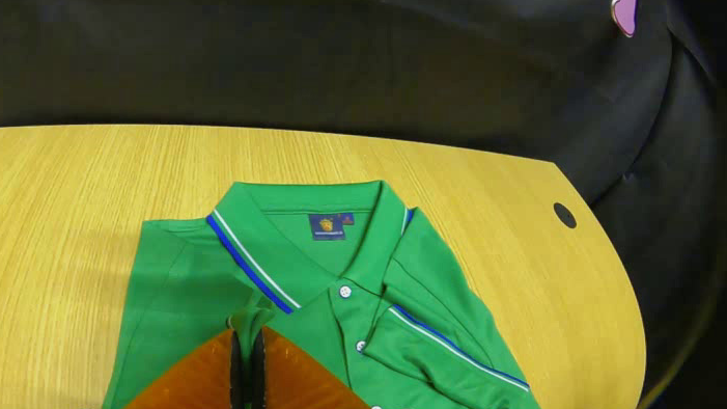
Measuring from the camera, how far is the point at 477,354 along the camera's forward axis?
0.213m

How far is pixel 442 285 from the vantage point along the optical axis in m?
0.237

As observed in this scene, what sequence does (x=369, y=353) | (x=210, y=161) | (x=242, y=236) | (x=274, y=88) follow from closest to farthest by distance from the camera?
(x=369, y=353)
(x=242, y=236)
(x=210, y=161)
(x=274, y=88)

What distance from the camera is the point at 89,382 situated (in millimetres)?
105

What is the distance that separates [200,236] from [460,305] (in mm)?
198

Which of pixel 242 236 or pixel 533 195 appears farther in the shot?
pixel 533 195

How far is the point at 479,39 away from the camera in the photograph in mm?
315

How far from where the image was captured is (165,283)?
17.5 cm

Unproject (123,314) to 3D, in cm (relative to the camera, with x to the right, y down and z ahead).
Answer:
(-13.6, 7.8, 14.9)

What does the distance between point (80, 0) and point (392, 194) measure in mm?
329

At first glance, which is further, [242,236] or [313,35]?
[313,35]

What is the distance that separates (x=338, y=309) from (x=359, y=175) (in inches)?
5.83

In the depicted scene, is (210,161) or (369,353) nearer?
(369,353)

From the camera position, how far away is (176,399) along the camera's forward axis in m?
0.073

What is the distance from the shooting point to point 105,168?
206mm

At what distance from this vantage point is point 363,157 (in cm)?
33.6

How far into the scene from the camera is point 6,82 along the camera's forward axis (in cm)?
15.6

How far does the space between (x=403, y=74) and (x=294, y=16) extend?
136mm

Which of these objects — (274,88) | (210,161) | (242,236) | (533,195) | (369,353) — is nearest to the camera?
(369,353)

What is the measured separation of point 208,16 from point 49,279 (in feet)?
0.854

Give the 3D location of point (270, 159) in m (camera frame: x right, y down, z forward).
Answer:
(-0.082, -0.046, 0.285)

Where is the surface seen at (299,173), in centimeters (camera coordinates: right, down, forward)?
(-5.5, -3.0, 28.2)

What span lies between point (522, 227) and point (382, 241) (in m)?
0.196
